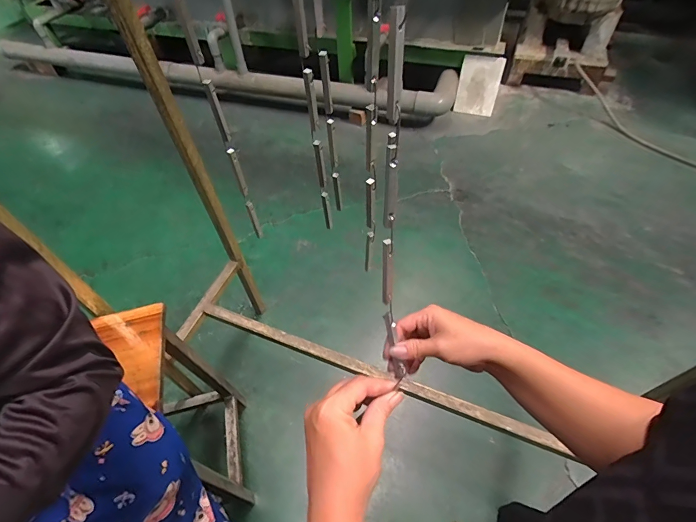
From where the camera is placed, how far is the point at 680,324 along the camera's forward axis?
58.63 inches

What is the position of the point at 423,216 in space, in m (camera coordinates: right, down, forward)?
(0.347, -0.204, 1.724)

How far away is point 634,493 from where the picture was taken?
8.59 inches

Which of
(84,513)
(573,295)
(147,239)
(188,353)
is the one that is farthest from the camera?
(147,239)

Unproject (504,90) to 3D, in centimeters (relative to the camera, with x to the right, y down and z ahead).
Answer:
(98.6, -107.4, 235.9)

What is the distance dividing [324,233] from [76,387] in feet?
4.261

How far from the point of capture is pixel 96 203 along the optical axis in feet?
6.053

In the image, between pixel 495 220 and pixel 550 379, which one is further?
pixel 495 220

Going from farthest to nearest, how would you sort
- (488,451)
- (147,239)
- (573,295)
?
(147,239) > (573,295) > (488,451)

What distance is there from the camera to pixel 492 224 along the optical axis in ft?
5.792

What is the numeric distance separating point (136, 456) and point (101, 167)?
2032 millimetres

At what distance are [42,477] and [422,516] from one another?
102.1 cm

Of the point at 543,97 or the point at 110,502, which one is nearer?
the point at 110,502

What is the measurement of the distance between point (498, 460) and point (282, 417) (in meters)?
0.690

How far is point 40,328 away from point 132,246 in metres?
1.533

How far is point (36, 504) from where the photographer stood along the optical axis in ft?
1.027

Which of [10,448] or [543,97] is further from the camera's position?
[543,97]

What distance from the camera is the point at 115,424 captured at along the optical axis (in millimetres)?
489

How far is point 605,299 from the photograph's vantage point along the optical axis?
1541mm

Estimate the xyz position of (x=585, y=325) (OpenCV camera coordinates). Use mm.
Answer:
(913, 248, 1440)

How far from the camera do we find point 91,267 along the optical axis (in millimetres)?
1652

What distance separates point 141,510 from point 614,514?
53.9cm

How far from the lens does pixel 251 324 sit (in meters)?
1.046
